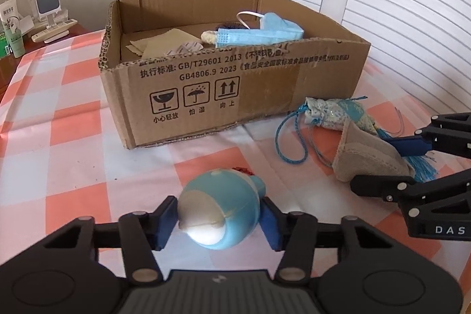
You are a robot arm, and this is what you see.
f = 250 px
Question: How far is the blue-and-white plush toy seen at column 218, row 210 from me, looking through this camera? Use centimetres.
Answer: 11.9

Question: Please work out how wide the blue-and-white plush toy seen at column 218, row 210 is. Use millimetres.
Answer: 43

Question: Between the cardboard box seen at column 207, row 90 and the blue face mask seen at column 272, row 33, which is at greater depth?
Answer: blue face mask

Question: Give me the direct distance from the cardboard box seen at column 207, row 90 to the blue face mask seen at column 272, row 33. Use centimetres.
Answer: 10.2

